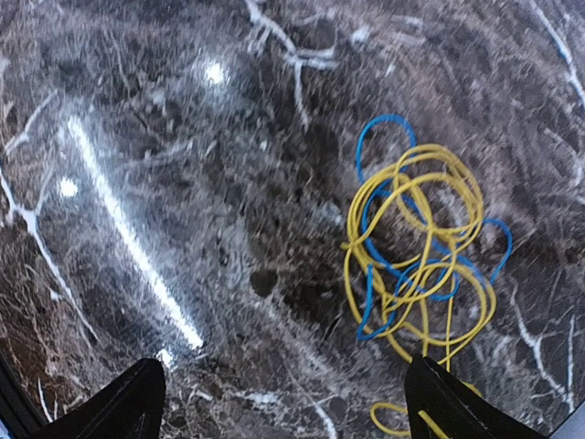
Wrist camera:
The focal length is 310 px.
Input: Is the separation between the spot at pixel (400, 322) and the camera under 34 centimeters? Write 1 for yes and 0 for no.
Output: 1
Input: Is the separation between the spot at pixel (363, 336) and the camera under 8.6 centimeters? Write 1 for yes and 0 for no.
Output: 0
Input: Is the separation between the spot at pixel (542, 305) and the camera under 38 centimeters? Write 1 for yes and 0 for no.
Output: 1
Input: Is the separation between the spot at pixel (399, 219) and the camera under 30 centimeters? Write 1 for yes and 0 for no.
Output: 1
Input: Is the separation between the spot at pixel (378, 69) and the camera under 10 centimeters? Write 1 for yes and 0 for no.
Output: 0
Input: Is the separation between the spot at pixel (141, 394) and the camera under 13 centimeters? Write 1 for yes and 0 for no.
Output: 1
